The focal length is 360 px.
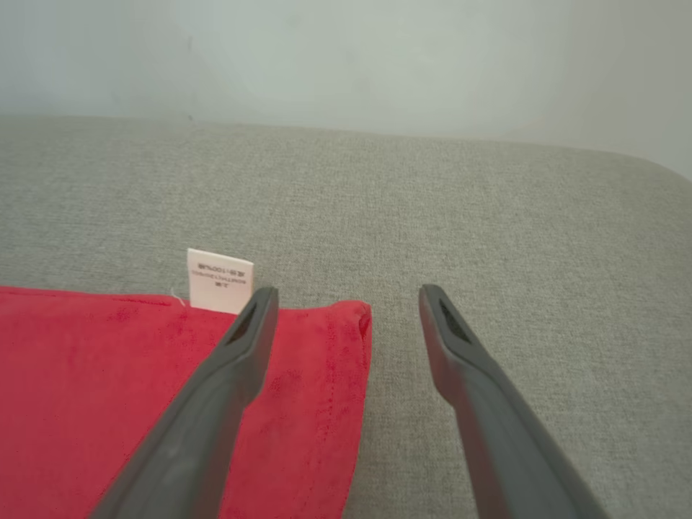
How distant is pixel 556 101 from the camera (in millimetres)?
408

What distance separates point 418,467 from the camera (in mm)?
127

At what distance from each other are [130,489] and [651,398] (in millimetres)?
200

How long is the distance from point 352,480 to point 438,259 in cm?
11.7

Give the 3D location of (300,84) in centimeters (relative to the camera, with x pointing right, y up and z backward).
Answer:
(-5.2, 20.2, -42.5)

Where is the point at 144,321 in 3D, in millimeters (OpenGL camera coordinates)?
(-88, -27, -155)

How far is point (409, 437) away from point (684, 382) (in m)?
0.14

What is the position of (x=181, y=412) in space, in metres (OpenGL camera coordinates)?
(-0.032, -0.029, -0.067)

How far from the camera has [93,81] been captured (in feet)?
1.45

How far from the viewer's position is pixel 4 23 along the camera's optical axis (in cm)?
40.1

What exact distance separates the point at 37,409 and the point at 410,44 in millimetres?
424

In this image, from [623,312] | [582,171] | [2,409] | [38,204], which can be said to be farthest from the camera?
[582,171]

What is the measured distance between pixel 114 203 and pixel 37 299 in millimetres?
75

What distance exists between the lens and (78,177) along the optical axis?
23.4 centimetres

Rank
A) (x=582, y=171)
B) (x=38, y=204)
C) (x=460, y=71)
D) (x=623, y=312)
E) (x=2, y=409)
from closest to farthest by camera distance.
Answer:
(x=2, y=409) < (x=623, y=312) < (x=38, y=204) < (x=582, y=171) < (x=460, y=71)

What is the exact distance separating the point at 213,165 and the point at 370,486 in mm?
216

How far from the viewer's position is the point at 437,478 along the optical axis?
12.5 cm

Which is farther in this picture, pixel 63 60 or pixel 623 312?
pixel 63 60

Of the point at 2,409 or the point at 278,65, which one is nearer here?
the point at 2,409

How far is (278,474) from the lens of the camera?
4.83 inches

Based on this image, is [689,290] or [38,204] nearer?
[689,290]

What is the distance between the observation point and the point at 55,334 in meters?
0.15

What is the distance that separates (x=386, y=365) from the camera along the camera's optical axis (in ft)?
0.50
